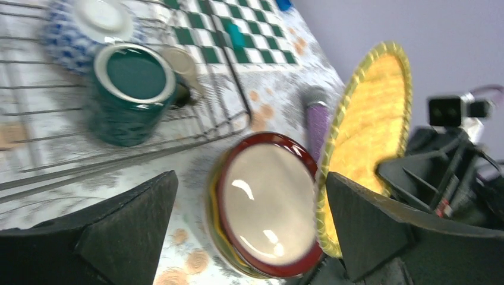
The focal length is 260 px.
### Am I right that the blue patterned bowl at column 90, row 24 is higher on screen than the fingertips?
yes

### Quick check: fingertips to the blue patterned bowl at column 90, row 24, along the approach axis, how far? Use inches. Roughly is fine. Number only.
8

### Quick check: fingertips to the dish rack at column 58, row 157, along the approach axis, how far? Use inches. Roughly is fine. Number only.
3

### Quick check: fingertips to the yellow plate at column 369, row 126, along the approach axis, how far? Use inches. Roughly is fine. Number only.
3

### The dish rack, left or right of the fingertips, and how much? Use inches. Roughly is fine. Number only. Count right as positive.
-8

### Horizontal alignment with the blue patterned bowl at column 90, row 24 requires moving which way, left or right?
left

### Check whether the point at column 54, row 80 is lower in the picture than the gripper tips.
no

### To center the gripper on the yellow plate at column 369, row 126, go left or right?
right

